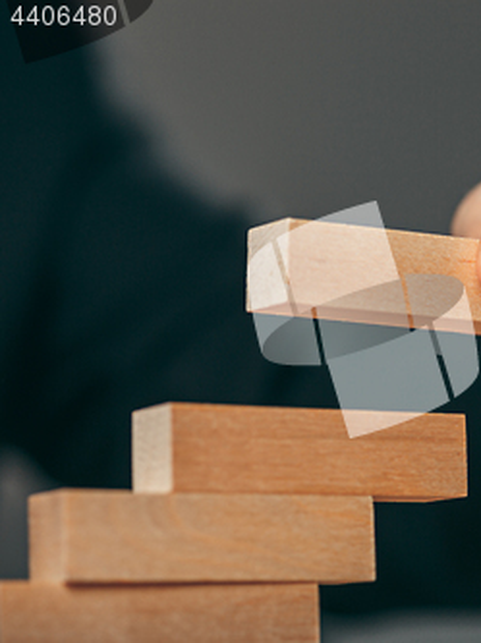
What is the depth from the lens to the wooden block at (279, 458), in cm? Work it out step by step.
Opposite edges: (132, 447), (467, 460)
Actual size across the view ≈ 8.9 cm
Size in pixels = √((467 − 132)² + (460 − 447)²) = 335 px
Focal length ≈ 2750 px
Depth = focal length × actual size ÷ size in pixels = 2750 × 8.9 ÷ 335 = 73.1 cm
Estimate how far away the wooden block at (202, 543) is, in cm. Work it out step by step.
Opposite edges: (28, 534), (373, 534)
Actual size across the view ≈ 9.0 cm
Size in pixels = 373 − 28 = 345 px
Depth = focal length × actual size ÷ size in pixels = 2750 × 9.0 ÷ 345 = 71.7 cm
